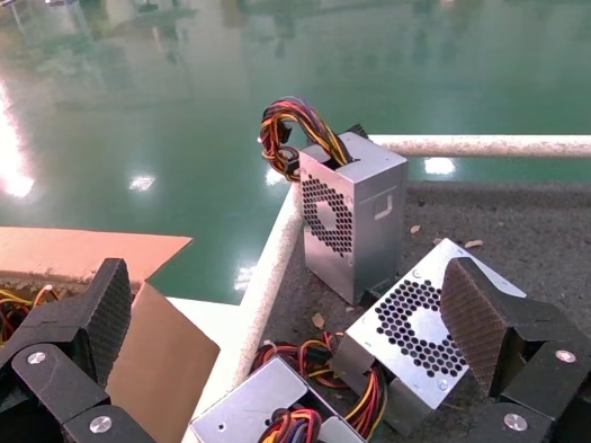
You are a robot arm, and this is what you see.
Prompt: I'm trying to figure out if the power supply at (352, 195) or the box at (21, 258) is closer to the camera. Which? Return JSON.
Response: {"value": "power supply"}

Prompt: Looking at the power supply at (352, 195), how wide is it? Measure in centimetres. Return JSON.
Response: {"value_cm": 10.3}

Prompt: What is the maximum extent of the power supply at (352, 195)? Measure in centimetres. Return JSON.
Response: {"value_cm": 18.1}

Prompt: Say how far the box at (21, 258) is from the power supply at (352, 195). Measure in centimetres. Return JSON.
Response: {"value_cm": 39.6}

